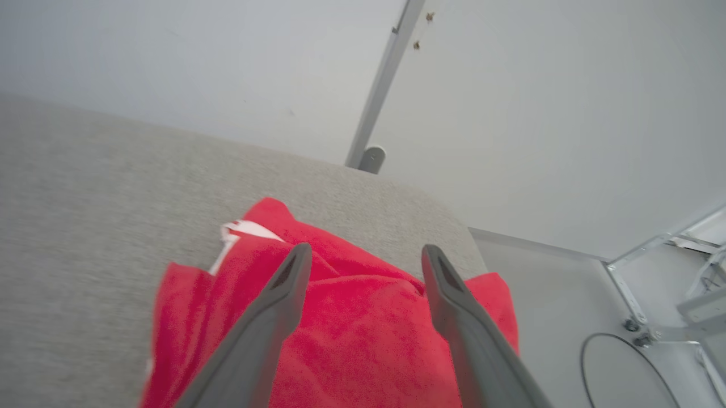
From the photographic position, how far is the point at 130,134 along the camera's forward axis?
244mm

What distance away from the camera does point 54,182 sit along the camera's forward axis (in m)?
0.185

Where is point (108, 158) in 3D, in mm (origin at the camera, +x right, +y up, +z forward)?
(-201, 35, 216)

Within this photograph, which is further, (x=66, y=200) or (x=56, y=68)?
(x=56, y=68)

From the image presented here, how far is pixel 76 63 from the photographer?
31.7 cm

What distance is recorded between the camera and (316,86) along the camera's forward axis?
0.385 meters

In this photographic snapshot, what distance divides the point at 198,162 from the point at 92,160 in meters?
0.074

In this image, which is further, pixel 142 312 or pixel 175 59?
pixel 175 59

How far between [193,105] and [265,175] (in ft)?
0.677

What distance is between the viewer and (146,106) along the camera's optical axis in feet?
1.214

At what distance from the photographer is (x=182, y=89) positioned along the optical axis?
36.2 centimetres

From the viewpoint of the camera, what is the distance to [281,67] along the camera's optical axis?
0.358 m

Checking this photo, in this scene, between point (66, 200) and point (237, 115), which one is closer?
point (66, 200)

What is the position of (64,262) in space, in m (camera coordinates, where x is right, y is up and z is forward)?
(-0.171, -0.034, 0.154)

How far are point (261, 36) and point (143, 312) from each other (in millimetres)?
312

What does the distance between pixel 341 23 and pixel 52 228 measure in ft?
1.075

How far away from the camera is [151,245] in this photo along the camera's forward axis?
0.180 meters

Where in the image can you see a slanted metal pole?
[377,102]
